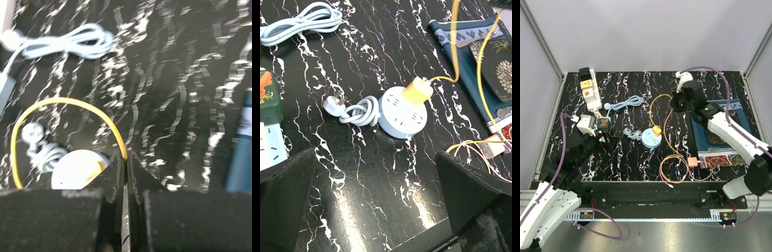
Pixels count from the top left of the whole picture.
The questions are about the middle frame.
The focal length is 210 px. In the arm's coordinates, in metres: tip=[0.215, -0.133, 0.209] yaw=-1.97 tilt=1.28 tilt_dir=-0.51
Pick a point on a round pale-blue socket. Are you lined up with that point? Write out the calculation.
Round pale-blue socket: at (400, 120)
Where the gripper would land if it went straight down: (333, 185)
Offset right in the image ~ 0.108 m
Offset up in the image ~ 0.119 m
Image right, in the arm's axes = (cos(yaw), sin(yaw)) = (cos(-1.97), sin(-1.97)) = (-0.389, -0.921)
Image up, in the arm's axes = (-sin(yaw), cos(yaw)) = (0.921, -0.389)
Move = offset right * image right + offset up * image up = 0.108 * (-0.389, -0.921) + 0.119 * (0.921, -0.389) = (0.068, -0.146) m
New position = tip + move = (0.215, -0.133) + (0.068, -0.146) = (0.283, -0.279) m
Length of the move = sqrt(0.068**2 + (-0.146)**2) = 0.161 m
Lined up (within 0.02 m)? 0.161 >= 0.02, so no
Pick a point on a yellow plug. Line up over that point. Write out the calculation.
Yellow plug: at (418, 90)
Where the gripper would land if it went straight down: (333, 185)
Offset right in the image ~ 0.125 m
Offset up in the image ~ 0.164 m
Image right, in the arm's axes = (cos(yaw), sin(yaw)) = (cos(-1.97), sin(-1.97)) = (-0.389, -0.921)
Image up, in the arm's axes = (-sin(yaw), cos(yaw)) = (0.921, -0.389)
Move = offset right * image right + offset up * image up = 0.125 * (-0.389, -0.921) + 0.164 * (0.921, -0.389) = (0.102, -0.179) m
New position = tip + move = (0.215, -0.133) + (0.102, -0.179) = (0.317, -0.312) m
Length of the move = sqrt(0.102**2 + (-0.179)**2) = 0.206 m
Lined up already (within 0.02 m)? 0.206 >= 0.02, so no
